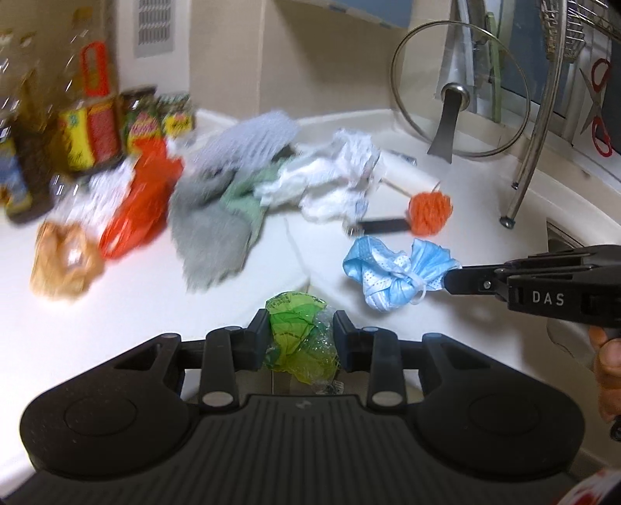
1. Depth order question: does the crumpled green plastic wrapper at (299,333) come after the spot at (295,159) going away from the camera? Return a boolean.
false
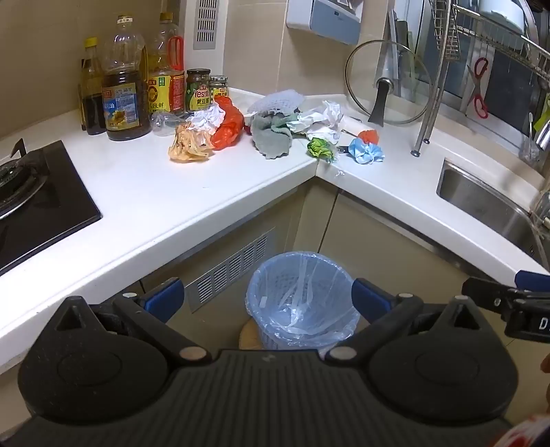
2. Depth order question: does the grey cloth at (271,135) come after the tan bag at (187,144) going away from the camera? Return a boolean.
true
